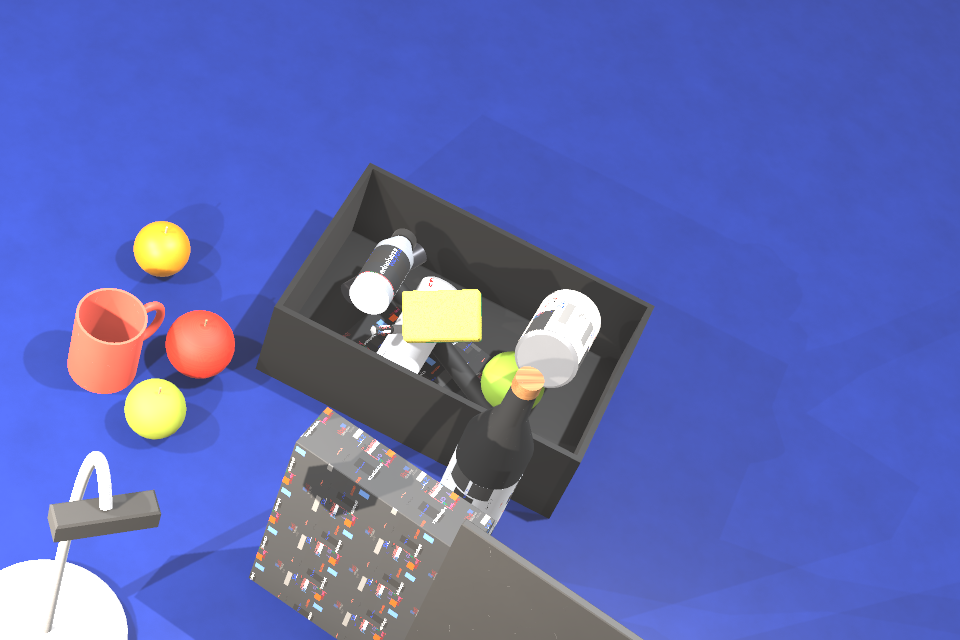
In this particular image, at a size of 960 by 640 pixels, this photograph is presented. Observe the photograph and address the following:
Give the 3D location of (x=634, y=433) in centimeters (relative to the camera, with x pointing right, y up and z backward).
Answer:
(18.6, -13.6, -234.9)

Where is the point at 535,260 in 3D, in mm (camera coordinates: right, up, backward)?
(66, 71, -2331)

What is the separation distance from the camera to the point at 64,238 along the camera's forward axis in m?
2.298

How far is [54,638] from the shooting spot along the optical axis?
1971 mm

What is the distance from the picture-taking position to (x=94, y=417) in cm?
216.1

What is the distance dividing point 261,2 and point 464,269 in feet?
1.677

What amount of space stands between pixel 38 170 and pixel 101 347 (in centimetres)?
33.6

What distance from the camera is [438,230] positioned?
2.360 metres

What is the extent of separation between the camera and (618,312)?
2338mm

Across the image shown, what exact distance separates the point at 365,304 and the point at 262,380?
0.148 metres

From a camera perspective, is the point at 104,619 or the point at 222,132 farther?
the point at 222,132

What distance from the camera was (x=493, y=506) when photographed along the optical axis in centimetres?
209.0

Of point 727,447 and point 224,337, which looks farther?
point 727,447

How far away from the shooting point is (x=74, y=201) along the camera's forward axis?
7.661ft

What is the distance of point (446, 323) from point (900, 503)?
624 mm

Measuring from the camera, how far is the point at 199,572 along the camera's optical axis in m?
2.080

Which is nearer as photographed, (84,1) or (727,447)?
(727,447)
